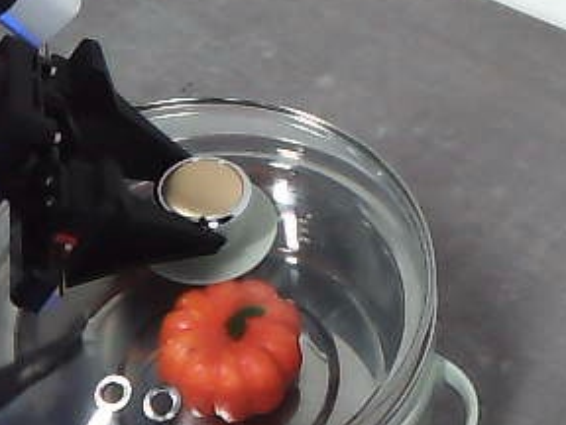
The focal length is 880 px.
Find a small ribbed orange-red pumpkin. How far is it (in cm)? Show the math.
Pixel: (230, 345)
Edges: (156, 352), (301, 352)
Size in pixels = 301 − 156 = 145 px
True size ≈ 7.9 cm
Depth = focal length × true size ÷ size in pixels = 880 × 7.9 ÷ 145 = 47.9 cm
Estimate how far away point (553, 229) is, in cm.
69.0
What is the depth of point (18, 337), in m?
0.46
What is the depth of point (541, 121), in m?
0.77
